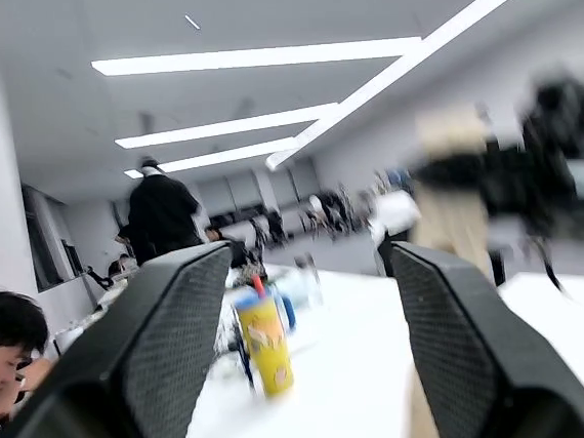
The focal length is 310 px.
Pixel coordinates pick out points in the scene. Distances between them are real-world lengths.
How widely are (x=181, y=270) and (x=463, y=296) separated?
6.1 cm

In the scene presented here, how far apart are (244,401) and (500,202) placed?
2.075 ft

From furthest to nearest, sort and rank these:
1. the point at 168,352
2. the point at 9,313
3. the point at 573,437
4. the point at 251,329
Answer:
the point at 9,313 > the point at 251,329 > the point at 168,352 > the point at 573,437

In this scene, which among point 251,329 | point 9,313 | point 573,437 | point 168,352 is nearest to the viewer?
point 573,437

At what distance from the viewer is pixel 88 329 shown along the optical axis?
0.190 feet

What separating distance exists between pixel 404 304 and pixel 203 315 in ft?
0.187

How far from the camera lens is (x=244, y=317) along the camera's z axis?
61.4cm

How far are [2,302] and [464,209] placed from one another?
3.564ft

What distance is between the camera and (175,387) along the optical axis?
0.215 feet

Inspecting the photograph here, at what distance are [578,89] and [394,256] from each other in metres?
0.189

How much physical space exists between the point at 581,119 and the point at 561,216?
57mm

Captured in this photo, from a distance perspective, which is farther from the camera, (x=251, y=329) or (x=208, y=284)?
(x=251, y=329)

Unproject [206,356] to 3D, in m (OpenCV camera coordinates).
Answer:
(-0.022, 0.036, 0.080)

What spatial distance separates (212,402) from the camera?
0.673 meters

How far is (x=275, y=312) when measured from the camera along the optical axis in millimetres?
632

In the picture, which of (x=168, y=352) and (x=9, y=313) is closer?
(x=168, y=352)

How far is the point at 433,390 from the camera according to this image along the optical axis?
71 mm

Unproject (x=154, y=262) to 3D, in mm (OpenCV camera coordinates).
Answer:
(-33, 10, 76)

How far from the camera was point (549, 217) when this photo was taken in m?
0.179

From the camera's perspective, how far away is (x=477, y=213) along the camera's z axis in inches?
8.06

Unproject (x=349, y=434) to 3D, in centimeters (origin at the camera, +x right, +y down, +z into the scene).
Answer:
(8.7, 32.3, 45.1)

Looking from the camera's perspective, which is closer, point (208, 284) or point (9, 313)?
point (208, 284)

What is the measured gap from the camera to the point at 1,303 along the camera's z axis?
82.2 centimetres
